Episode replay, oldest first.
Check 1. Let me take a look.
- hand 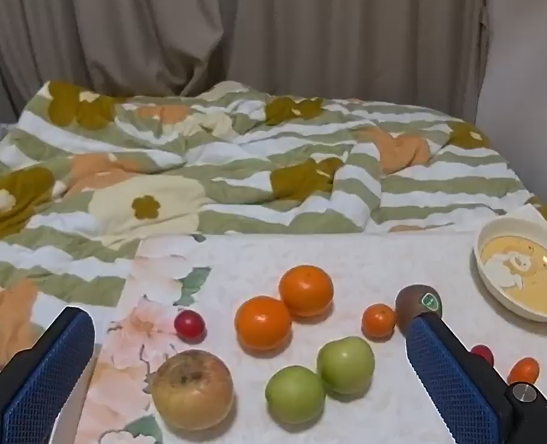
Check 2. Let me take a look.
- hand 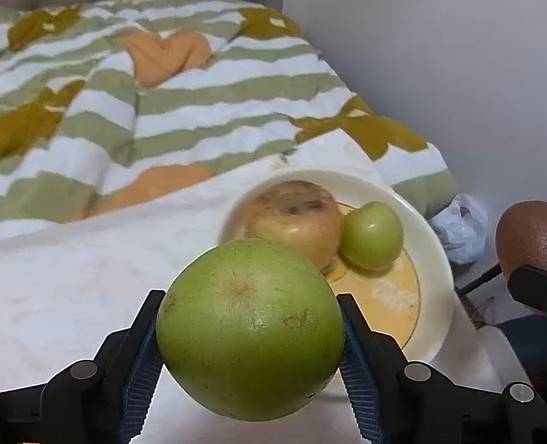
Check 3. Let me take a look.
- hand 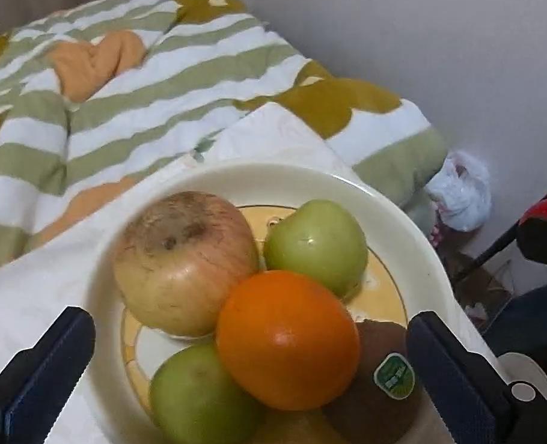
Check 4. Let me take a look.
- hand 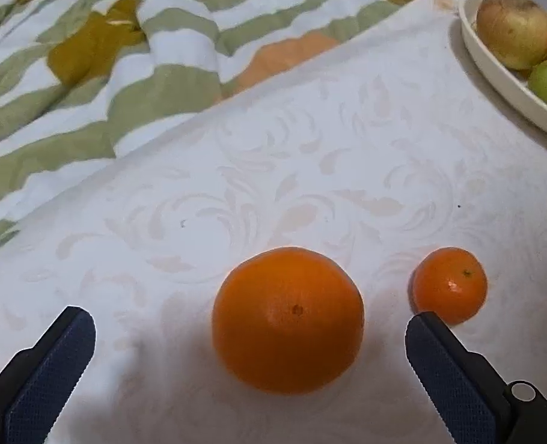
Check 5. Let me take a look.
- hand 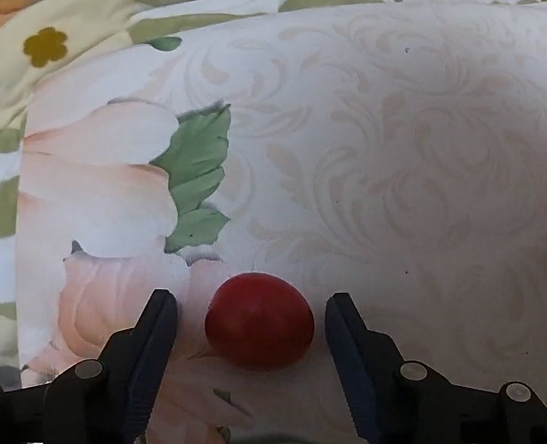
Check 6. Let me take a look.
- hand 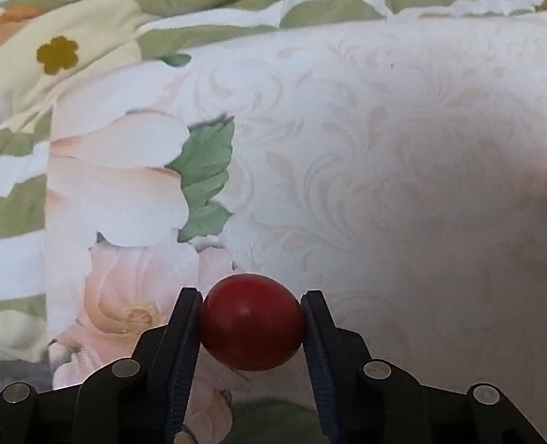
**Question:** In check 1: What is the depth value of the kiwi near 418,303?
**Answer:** 36.7 centimeters

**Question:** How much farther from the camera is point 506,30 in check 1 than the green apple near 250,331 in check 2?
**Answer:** 99.0 centimeters

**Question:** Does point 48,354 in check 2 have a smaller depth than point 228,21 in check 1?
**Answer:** yes

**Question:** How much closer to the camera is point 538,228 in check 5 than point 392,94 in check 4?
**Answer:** 9.6 centimeters

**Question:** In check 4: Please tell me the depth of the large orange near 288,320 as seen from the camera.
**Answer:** 12.0 centimeters

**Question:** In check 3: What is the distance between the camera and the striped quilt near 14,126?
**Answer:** 46.2 centimeters

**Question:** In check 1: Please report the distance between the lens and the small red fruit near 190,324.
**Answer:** 36.7 centimeters

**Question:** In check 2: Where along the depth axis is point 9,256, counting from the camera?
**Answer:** 25.1 centimeters

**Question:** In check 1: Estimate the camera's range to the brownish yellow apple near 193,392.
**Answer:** 27.1 centimeters

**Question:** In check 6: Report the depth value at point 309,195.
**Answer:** 17.1 centimeters

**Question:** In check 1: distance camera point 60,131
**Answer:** 98.3 centimeters

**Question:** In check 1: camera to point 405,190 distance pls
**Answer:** 94.5 centimeters

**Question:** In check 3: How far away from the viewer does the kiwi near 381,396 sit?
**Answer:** 14.0 centimeters

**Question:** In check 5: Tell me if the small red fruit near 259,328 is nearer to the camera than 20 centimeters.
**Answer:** yes

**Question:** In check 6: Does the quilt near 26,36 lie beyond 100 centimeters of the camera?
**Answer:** no

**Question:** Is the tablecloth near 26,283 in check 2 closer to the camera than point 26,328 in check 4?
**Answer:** no

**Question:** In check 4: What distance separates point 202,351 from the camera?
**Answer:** 15.8 centimeters

